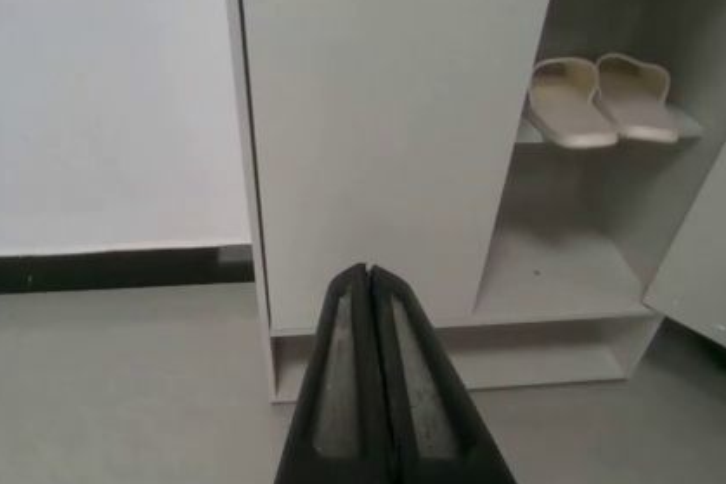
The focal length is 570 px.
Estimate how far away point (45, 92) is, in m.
0.708
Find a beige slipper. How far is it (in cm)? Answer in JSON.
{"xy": [633, 82], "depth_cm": 62.2}
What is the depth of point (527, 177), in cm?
86.4
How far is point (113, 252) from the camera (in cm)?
87.2
